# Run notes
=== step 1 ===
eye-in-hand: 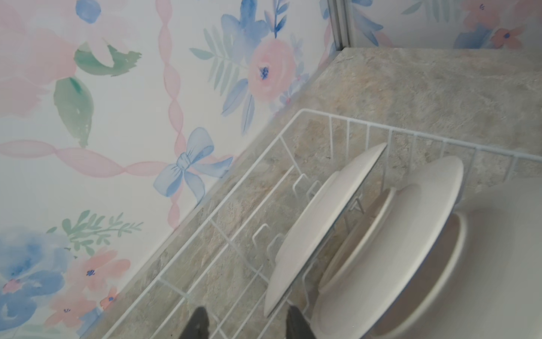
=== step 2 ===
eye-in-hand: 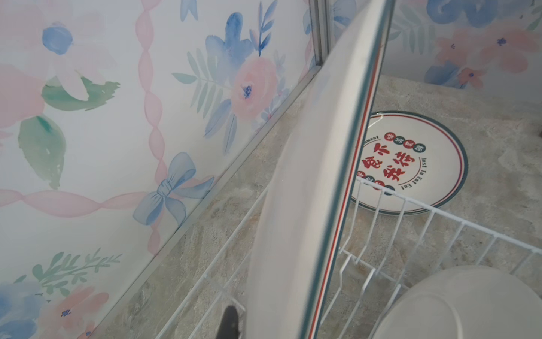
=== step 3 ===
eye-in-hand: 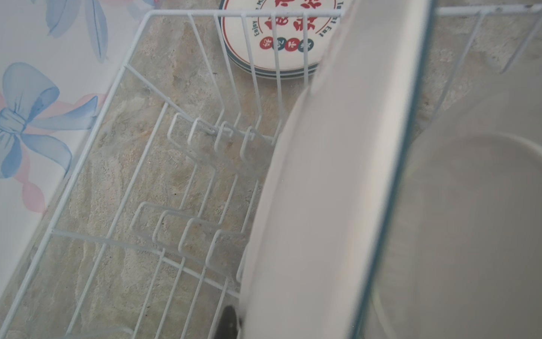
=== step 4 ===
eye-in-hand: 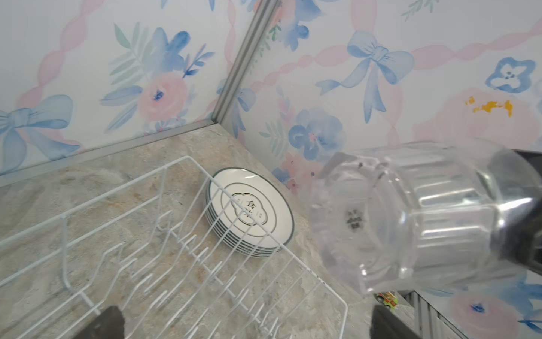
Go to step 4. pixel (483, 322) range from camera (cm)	65.4
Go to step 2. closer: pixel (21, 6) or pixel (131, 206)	pixel (21, 6)
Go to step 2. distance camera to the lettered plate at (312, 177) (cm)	6.2
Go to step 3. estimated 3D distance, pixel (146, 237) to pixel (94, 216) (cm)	9.7
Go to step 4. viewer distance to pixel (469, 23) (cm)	51.3
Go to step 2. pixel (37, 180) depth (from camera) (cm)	28.9
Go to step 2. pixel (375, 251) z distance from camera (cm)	38.1
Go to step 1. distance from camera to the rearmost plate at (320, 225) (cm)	18.7
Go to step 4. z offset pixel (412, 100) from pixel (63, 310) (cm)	31.0
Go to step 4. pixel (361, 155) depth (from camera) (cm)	12.4
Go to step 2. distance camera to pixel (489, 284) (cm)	21.5
